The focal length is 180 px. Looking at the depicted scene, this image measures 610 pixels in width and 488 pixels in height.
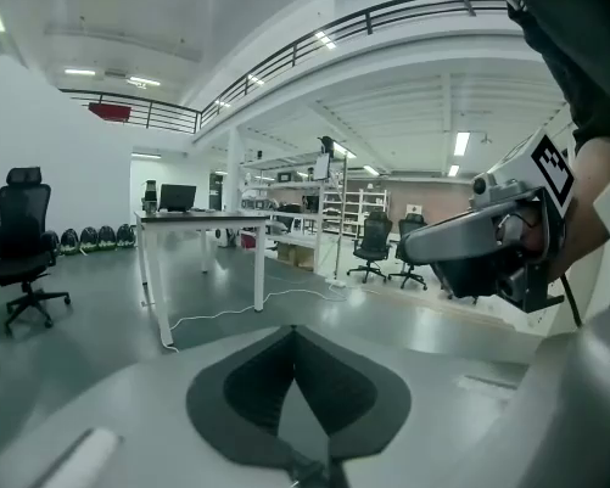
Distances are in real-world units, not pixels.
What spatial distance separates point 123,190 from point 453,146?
6637mm

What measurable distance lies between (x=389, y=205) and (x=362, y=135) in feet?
10.463

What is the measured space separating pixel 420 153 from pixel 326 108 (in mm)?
3040

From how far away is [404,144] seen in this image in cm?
381.1

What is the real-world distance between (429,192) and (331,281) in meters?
5.519

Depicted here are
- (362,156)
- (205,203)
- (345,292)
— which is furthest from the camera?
(205,203)

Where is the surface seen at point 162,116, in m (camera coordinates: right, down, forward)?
(-4.053, -3.689, 3.706)

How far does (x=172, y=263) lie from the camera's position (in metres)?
2.153

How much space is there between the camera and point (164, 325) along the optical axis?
82.9 cm

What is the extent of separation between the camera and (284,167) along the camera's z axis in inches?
115.37

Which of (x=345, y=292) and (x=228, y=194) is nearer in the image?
(x=345, y=292)

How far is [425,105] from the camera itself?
214.1cm

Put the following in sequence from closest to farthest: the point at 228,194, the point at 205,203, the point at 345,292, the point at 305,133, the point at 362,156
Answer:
1. the point at 345,292
2. the point at 228,194
3. the point at 305,133
4. the point at 362,156
5. the point at 205,203

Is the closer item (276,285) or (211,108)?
(276,285)

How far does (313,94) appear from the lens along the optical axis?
1979 mm

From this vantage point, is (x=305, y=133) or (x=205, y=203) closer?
(x=305, y=133)

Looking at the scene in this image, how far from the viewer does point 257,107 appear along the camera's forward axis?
2.555 metres

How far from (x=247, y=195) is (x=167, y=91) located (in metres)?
6.673

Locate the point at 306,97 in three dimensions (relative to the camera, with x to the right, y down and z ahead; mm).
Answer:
(45, -1975, 2078)

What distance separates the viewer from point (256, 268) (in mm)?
1333

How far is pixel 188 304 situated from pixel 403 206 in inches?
263.52

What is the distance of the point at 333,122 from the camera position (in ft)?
9.880

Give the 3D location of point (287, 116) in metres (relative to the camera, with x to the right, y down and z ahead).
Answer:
(-0.305, -2.518, 3.143)
